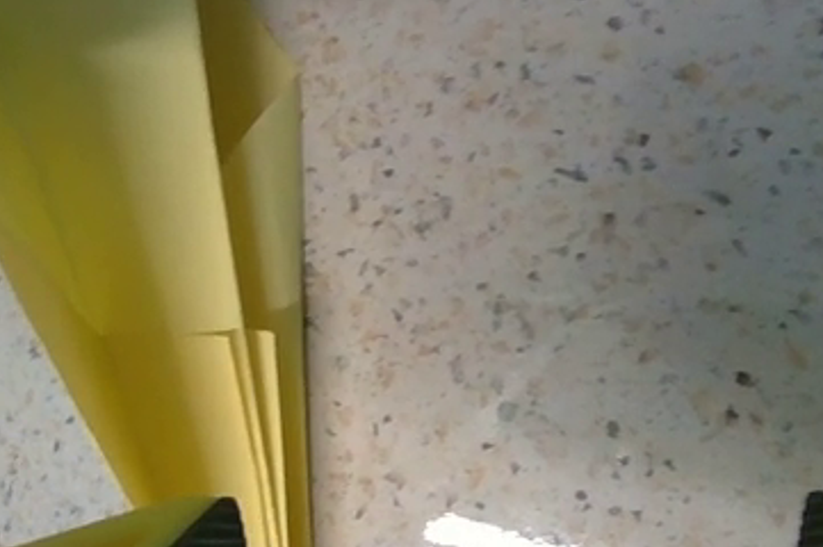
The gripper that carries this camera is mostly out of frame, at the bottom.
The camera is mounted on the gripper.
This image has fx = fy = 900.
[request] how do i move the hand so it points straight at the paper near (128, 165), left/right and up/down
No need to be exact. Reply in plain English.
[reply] Slide 7 cm left and 1 cm up.
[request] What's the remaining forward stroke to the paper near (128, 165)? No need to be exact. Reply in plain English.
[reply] Around 8 cm to go.
